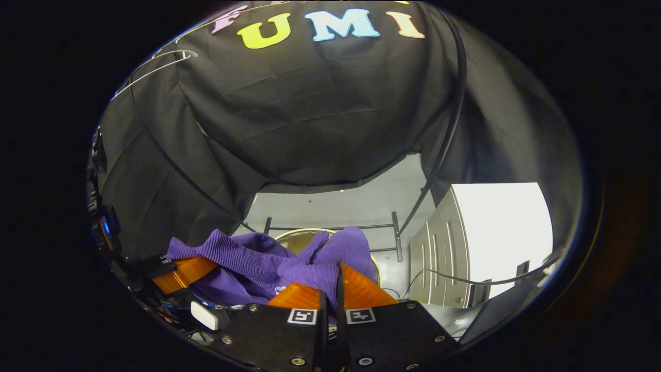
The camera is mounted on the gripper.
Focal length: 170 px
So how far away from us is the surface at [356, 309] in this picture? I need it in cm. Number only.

6.7

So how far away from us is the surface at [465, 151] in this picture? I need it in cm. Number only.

71.8

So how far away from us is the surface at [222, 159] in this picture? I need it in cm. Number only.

100.8

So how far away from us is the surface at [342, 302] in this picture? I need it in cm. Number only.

7.9

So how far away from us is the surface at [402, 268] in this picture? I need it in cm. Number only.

75.2

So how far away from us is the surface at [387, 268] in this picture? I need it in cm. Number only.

77.9

